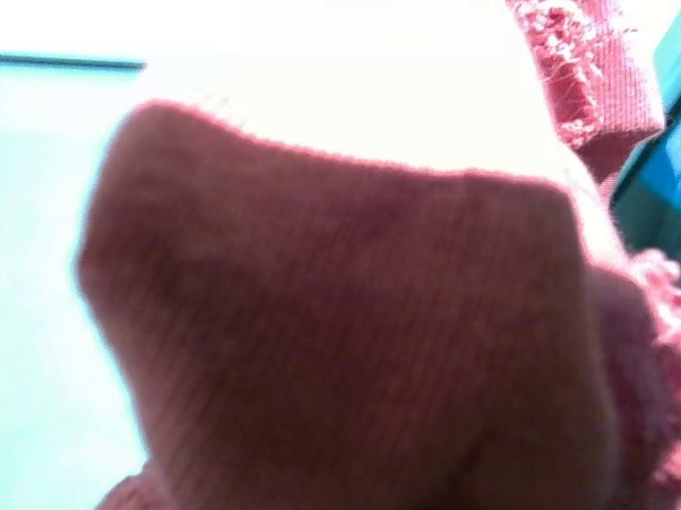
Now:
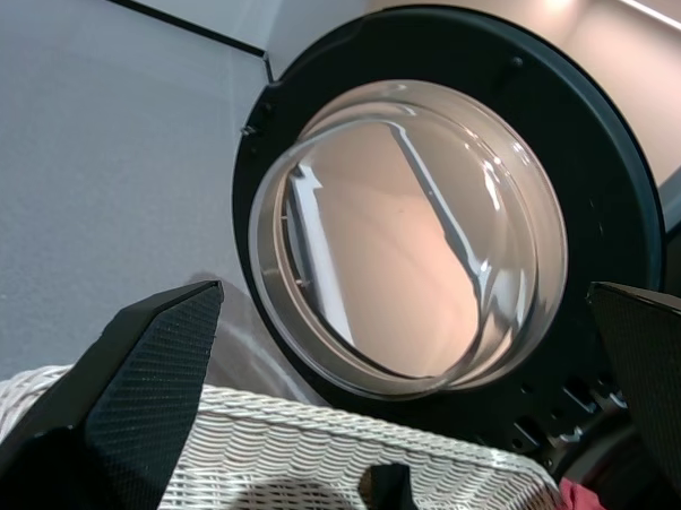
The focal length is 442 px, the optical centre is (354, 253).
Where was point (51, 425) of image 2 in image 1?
on the gripper
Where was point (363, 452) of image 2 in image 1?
out of view
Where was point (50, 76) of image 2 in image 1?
out of view
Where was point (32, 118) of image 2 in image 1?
out of view
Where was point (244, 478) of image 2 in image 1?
out of view
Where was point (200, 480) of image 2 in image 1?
out of view
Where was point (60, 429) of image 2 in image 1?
on the gripper
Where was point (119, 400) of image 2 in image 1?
on the gripper
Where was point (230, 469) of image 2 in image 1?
out of view
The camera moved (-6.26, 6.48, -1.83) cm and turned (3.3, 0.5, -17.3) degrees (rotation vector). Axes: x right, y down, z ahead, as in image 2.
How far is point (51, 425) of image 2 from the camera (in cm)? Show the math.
Match in image 1: it moves with the camera, so can't triangulate
Depth by eye ≈ 6.1 cm
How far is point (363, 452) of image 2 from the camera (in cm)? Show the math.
Match in image 1: out of view, so can't triangulate
Depth by eye ≈ 28.7 cm
